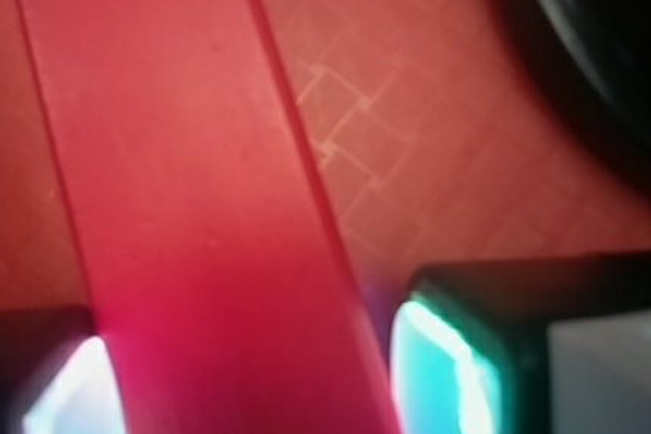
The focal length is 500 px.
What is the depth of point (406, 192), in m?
0.07
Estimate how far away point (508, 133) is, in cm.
6.8
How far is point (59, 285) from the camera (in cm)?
6.7
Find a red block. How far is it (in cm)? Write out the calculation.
Pixel: (205, 219)
Opposite edges: (77, 243), (317, 178)
Size in pixels = sqrt((317 - 77)**2 + (243 - 178)**2) = 249 px
True size ~ 2.8 cm
Distance = focal length * true size / size in pixels = 500 * 2.8 / 249 = 5.6 cm
